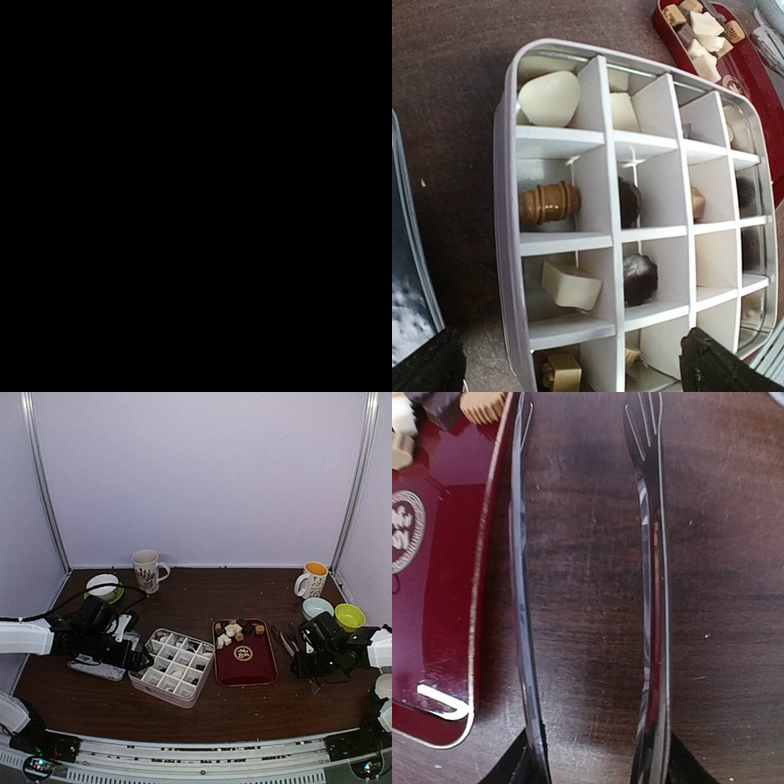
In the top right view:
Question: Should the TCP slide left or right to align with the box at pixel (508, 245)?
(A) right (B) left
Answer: (B)

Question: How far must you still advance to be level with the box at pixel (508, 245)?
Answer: 2.2 centimeters.

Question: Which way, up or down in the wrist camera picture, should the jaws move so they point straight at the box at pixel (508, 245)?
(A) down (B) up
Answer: (B)

